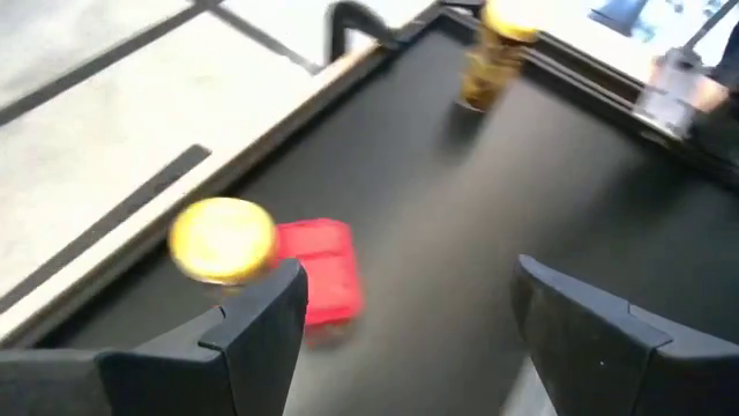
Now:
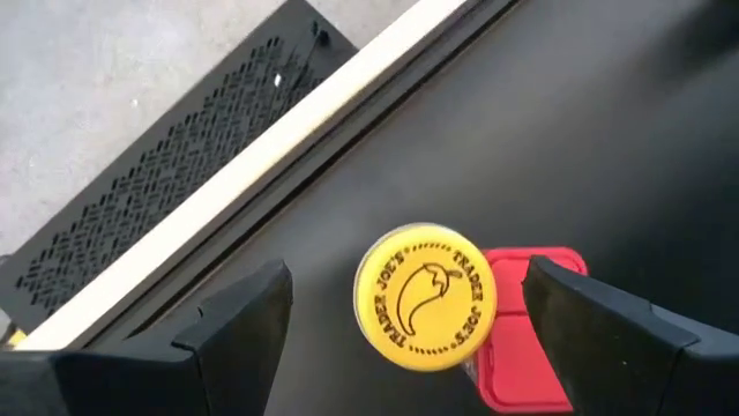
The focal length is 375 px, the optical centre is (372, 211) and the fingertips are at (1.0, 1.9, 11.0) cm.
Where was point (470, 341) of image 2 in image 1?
[260, 257]
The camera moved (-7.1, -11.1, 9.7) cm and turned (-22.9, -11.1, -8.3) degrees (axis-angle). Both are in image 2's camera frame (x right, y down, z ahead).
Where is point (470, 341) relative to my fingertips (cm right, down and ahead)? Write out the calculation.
Match in image 1: (260, 257)
Lens distortion: small
Corrected for the turn = (260, 257) rotated by (22.9, 11.1, 8.3) degrees = (339, 94)
Disparity in y = 94 - 341 = -247 px
Pixels from centre = 94 - 211 = -117 px
Depth = (focal length * move down - pixels from centre * move ahead) / disparity = (375 * (-11.1) - (-117) * 9.7) / (-247) = (-4162.5 - (-1134.9)) / (-247) = -3027.6 / (-247) = 12.3 cm
Right of the camera = (x - centre x) * depth / focal length = (470 - 372) * 12.3 / 375 = 3.2 cm
Down from the camera = (y - centre y) * depth / focal length = (341 - 211) * 12.3 / 375 = 4.3 cm
From the fingertips = (right, down, depth) - fingertips = (3.2, 4.3, 12.3) - (1.0, 1.9, 11.0) = (2.2, 2.4, 1.3) cm
If I closed now, would that point be between the fingertips? no
